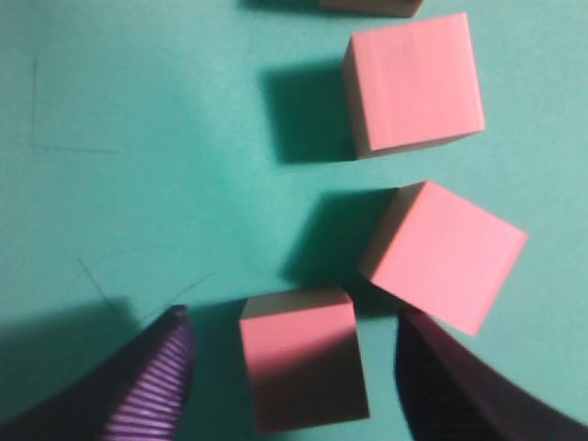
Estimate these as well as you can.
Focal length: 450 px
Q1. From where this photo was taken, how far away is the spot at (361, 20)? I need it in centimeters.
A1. 14.4 cm

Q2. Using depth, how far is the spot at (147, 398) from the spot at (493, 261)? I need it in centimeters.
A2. 8.8 cm

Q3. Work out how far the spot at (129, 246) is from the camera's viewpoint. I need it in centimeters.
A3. 14.5 cm

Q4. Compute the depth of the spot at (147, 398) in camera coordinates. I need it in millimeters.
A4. 87 mm

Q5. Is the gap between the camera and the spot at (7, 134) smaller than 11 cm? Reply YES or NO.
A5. NO

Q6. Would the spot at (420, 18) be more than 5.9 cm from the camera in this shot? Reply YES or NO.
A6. YES

